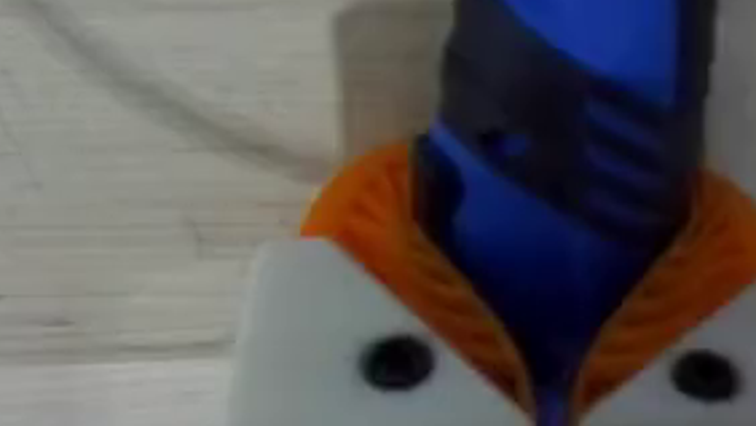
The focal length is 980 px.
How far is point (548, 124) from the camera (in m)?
0.168
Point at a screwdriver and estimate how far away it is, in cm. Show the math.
Location: (569, 44)
Edges: (441, 111), (704, 119)
Size in pixels = √((704 - 441)² + (119 - 111)²) = 263 px
Physical size ≈ 4.6 cm
Distance = focal length × physical size / size in pixels = 980 × 4.6 / 263 = 17.1 cm
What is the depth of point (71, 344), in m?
0.223
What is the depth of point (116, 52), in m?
0.183
